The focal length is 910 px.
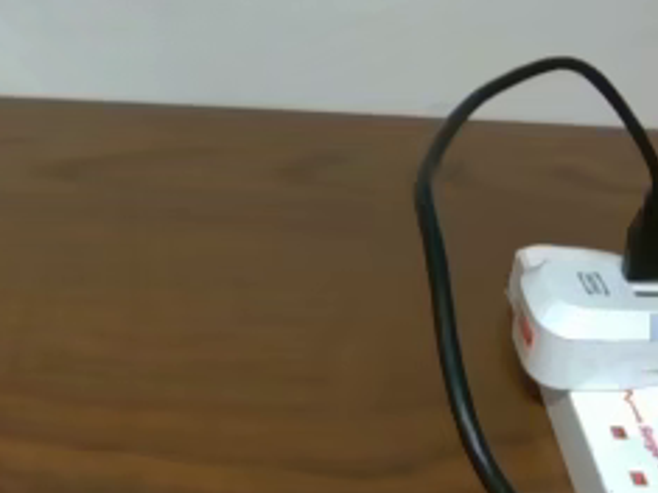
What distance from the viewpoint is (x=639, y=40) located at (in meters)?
0.61

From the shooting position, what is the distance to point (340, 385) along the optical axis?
0.38 m

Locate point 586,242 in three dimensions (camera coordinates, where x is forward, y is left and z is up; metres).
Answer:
(0.494, -0.136, 0.002)

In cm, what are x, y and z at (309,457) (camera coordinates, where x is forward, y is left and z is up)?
(34.3, 0.8, -7.9)

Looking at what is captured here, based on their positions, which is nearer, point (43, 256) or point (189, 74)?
point (43, 256)

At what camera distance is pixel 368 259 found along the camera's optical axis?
46.6 cm

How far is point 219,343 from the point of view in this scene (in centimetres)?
39.8

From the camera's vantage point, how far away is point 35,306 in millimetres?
411

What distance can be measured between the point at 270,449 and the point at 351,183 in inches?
8.87

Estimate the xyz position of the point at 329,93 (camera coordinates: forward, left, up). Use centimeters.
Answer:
(62.1, 0.1, 10.4)

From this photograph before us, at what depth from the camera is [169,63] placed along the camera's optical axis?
0.60 metres

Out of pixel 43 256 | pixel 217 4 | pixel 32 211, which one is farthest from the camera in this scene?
pixel 217 4

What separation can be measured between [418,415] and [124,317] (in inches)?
5.50

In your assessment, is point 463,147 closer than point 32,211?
No

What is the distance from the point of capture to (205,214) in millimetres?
492

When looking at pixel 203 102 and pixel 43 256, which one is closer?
pixel 43 256

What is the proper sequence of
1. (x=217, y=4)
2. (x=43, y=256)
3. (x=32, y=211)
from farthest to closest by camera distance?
1. (x=217, y=4)
2. (x=32, y=211)
3. (x=43, y=256)

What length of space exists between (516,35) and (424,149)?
0.10 m

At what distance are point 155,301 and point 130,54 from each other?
0.791 feet

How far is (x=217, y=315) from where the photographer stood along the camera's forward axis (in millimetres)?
417

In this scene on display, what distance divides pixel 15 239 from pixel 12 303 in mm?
59

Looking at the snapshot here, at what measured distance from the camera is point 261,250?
0.47 m

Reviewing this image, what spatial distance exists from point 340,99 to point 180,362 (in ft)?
0.95
